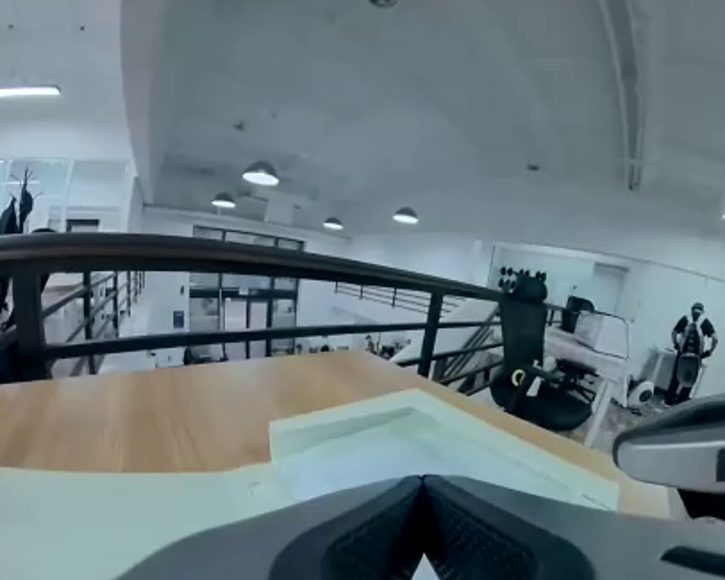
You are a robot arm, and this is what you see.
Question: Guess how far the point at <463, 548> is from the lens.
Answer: approx. 5.4 cm

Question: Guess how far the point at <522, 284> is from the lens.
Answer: approx. 149.4 cm

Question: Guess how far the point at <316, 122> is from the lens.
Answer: approx. 409.0 cm

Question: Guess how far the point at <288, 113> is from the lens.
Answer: approx. 384.7 cm

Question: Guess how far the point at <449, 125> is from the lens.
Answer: approx. 383.6 cm

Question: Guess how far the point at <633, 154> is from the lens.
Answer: approx. 266.9 cm

